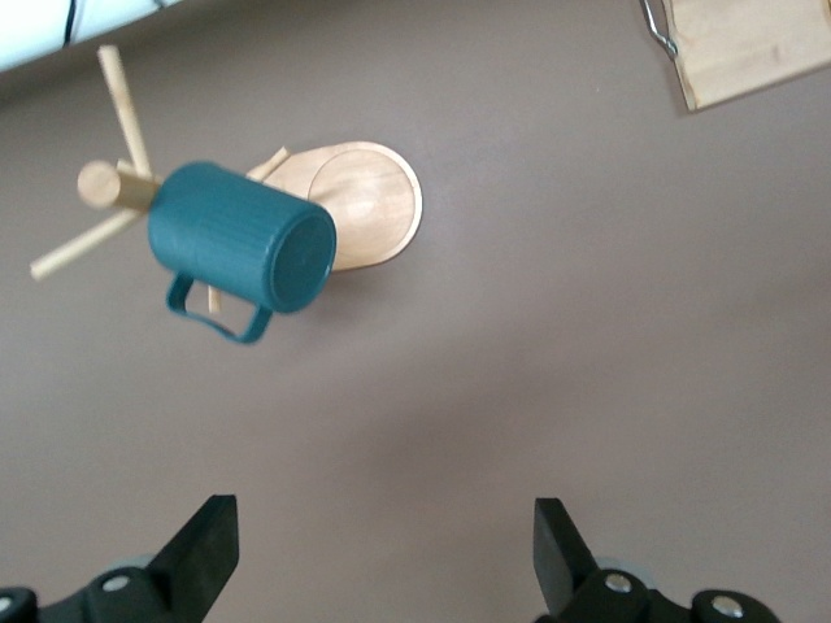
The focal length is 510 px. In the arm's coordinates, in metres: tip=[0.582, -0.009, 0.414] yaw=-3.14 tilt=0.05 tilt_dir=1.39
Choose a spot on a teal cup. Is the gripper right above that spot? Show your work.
Teal cup: pixel (223, 230)
Going straight down, the gripper lands at: (413, 322)
Error right in the image ≈ -0.111 m
Error up in the image ≈ 0.098 m
Image right, in the arm's axes = (cos(yaw), sin(yaw)) = (cos(-3.14), sin(-3.14)) = (-1.000, -0.002)
Image up, in the arm's axes = (-sin(yaw), cos(yaw)) = (0.002, -1.000)
Move = error right * image right + error up * image up = -0.111 * (-1.000, -0.002) + 0.098 * (0.002, -1.000) = (0.111, -0.098) m
Goal = tip + move = (0.582, -0.009) + (0.111, -0.098) = (0.693, -0.107) m
Length of the move = sqrt(0.111^2 + (-0.098)^2) = 0.148 m
Lined up (within 0.02 m)? 0.148 >= 0.02, so no
